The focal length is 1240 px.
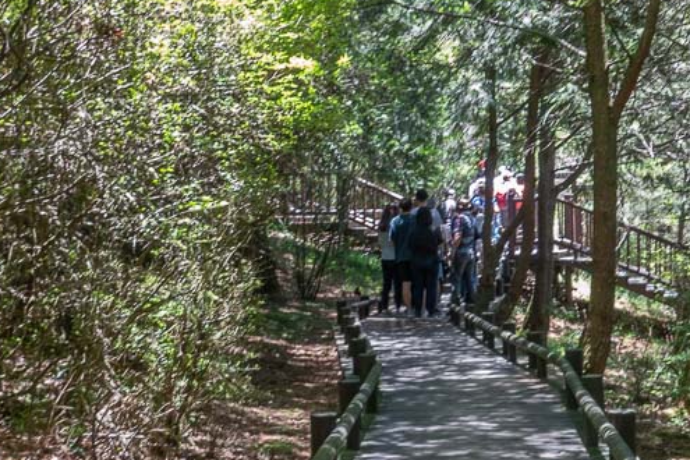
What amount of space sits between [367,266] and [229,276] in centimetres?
2326

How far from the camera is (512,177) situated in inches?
1230

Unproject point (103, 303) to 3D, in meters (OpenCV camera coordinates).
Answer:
(-1.83, 0.56, 9.57)

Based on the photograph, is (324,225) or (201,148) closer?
(201,148)

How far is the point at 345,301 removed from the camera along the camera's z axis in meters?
21.5

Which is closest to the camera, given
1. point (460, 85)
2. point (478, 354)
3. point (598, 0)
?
point (598, 0)

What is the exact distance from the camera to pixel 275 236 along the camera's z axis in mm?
24341

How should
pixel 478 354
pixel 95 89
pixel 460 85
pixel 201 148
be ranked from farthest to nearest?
pixel 460 85 → pixel 478 354 → pixel 201 148 → pixel 95 89

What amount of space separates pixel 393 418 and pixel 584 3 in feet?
17.0

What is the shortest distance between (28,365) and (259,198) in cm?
587

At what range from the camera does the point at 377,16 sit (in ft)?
66.0

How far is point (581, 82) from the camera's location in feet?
60.7

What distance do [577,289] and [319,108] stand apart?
18.8 metres

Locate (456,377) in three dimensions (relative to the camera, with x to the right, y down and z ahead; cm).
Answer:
(148, 195, 1624)

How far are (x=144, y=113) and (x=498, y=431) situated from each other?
476 centimetres

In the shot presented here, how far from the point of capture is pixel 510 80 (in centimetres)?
2153

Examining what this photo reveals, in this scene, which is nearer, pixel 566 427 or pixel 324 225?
pixel 566 427

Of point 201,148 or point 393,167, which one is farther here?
point 393,167

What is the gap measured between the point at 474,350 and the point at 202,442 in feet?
26.6

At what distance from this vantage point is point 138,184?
9858 millimetres

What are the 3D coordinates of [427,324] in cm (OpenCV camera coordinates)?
(158, 180, 2361)

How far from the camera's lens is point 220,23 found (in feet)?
37.7

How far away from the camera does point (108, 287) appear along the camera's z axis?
31.1ft
